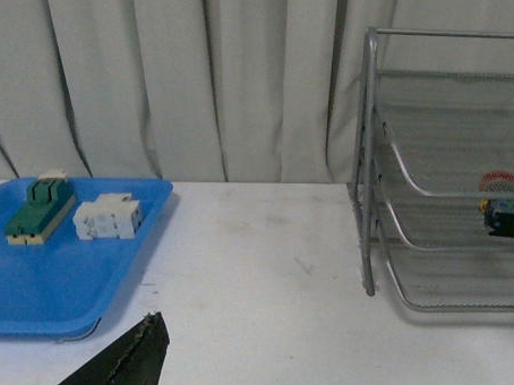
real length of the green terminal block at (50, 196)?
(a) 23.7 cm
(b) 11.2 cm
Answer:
b
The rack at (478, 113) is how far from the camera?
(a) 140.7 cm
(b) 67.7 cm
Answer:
b
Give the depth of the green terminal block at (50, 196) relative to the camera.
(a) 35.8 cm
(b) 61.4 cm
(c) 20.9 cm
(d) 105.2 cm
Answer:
b
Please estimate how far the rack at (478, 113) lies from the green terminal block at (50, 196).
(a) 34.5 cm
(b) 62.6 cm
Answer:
b
